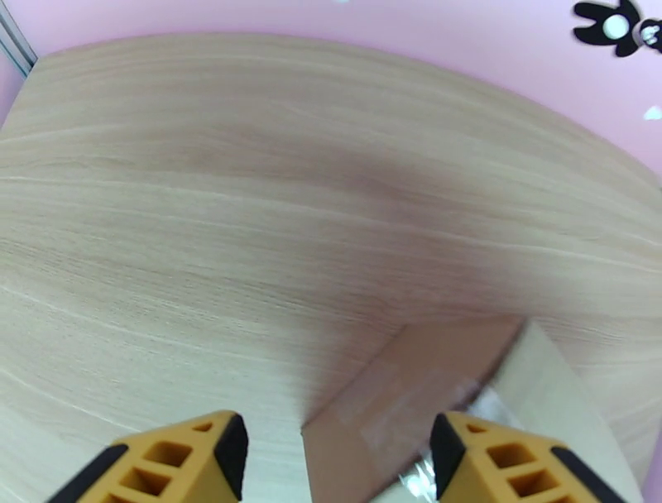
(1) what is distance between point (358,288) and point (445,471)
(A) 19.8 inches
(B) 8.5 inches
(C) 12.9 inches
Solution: B
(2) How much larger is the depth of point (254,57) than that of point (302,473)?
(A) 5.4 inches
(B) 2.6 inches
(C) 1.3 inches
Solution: B
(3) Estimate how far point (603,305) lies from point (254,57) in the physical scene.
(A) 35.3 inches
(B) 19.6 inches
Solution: B
